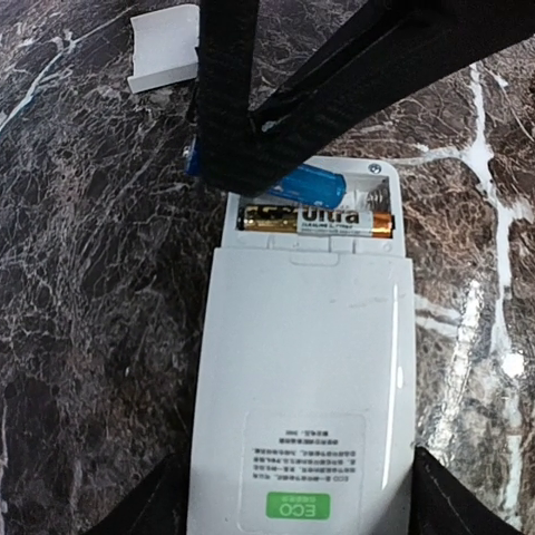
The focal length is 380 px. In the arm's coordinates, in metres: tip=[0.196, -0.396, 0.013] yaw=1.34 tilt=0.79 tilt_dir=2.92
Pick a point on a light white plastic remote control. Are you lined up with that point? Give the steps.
Light white plastic remote control: pixel (303, 346)
Where the gripper would land if lowered vertically: (297, 471)
Error right in the image ≈ 0.002 m
Error up in the image ≈ 0.033 m
Image right, in the arm's axes = (cos(yaw), sin(yaw)) = (cos(1.34), sin(1.34)) = (0.229, 0.973)
Image up, in the arm's axes = (-sin(yaw), cos(yaw)) = (-0.973, 0.229)
Move = error right * image right + error up * image up = 0.002 * (0.229, 0.973) + 0.033 * (-0.973, 0.229) = (-0.032, 0.010) m
Target = tip + move = (0.196, -0.396) + (-0.032, 0.010) = (0.164, -0.386) m
Distance to move = sqrt((-0.032)^2 + 0.010^2) = 0.034 m
Lined up (within 0.02 m)? 0.034 >= 0.02, so no
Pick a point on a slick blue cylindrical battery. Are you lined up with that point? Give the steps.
Slick blue cylindrical battery: pixel (318, 182)
Where the gripper would land if lowered vertically: (297, 471)
Error right in the image ≈ 0.007 m
Error up in the image ≈ 0.076 m
Image right, in the arm's axes = (cos(yaw), sin(yaw)) = (cos(1.34), sin(1.34)) = (0.229, 0.973)
Image up, in the arm's axes = (-sin(yaw), cos(yaw)) = (-0.973, 0.229)
Move = error right * image right + error up * image up = 0.007 * (0.229, 0.973) + 0.076 * (-0.973, 0.229) = (-0.072, 0.024) m
Target = tip + move = (0.196, -0.396) + (-0.072, 0.024) = (0.124, -0.372) m
Distance to move = sqrt((-0.072)^2 + 0.024^2) = 0.076 m
Lined up (within 0.02 m)? 0.076 >= 0.02, so no
